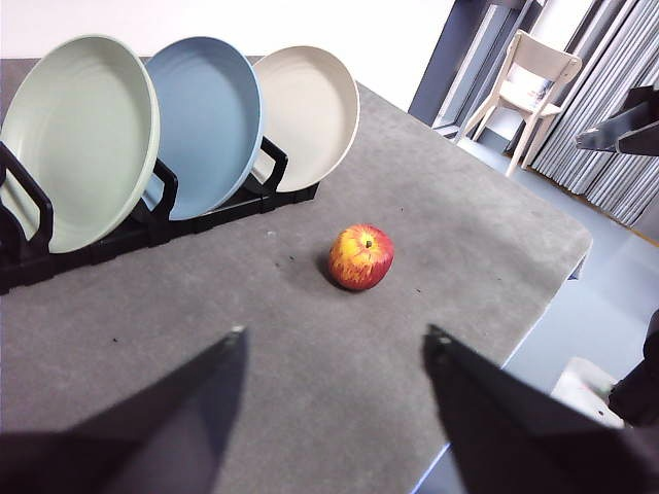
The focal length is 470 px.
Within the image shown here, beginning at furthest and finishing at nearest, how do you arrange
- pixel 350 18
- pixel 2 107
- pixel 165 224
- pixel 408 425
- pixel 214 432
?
pixel 350 18 > pixel 2 107 > pixel 165 224 > pixel 408 425 > pixel 214 432

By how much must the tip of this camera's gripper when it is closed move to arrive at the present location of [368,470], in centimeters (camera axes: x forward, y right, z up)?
(25.3, 2.6, -15.7)

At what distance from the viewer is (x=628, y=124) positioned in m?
0.432

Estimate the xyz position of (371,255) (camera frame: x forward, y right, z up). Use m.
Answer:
(0.516, 0.038, -0.009)

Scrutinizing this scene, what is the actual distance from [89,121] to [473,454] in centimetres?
48.0

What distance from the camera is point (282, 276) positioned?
0.532m

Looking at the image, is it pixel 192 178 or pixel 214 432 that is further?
pixel 192 178

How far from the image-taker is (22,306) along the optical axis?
15.60 inches

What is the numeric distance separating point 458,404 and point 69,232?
0.428 metres

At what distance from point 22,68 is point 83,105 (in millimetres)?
334

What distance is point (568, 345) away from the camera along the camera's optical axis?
1.994 metres

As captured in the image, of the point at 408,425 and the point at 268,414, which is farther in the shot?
the point at 408,425

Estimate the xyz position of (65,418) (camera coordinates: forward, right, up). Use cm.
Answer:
(33.9, -19.6, -12.3)

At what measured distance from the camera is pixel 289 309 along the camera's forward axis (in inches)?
19.45

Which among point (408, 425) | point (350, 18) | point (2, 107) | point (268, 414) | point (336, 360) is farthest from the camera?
point (350, 18)

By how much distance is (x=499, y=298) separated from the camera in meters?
0.647

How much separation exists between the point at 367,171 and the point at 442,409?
71.6 cm

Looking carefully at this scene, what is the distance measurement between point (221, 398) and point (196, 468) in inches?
0.64

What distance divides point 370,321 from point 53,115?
39.3 cm

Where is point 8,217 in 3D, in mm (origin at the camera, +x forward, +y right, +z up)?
(427, -299, 28)

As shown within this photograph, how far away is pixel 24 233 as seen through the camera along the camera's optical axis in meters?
0.430

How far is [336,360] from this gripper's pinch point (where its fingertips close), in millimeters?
340

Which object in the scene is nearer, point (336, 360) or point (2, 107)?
point (336, 360)

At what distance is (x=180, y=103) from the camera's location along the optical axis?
21.00 inches

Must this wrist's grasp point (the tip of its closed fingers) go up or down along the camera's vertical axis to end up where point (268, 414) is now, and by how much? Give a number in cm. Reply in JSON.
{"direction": "down", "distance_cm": 11.3}

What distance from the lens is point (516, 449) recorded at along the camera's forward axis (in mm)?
82

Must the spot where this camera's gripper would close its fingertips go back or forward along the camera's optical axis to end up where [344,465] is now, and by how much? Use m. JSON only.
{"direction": "forward", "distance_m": 0.249}
